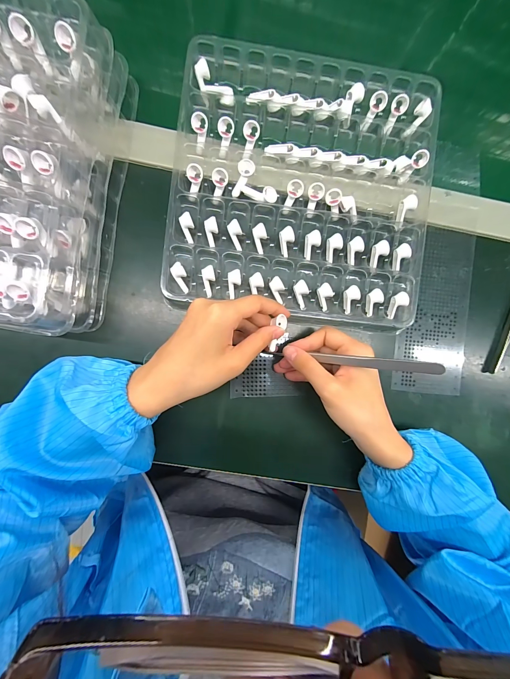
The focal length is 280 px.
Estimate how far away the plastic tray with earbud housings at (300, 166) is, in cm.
28.5
